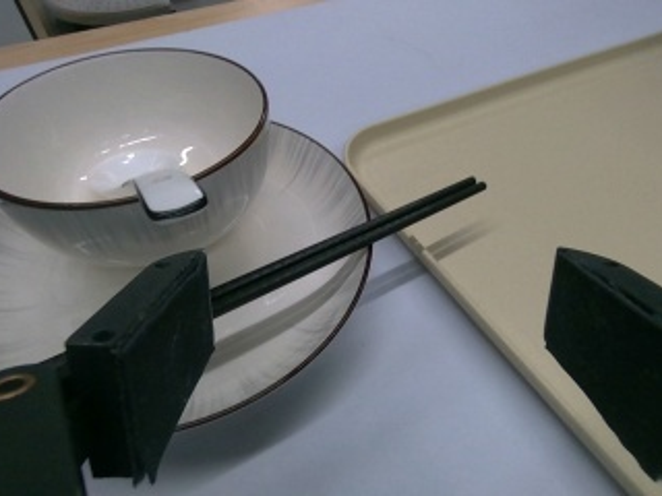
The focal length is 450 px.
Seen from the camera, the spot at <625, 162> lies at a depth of 278 millimetres.
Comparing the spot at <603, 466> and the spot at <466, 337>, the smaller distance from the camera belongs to the spot at <603, 466>.
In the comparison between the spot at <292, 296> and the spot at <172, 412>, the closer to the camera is the spot at <172, 412>.
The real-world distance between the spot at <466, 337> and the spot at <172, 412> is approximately 149 millimetres.
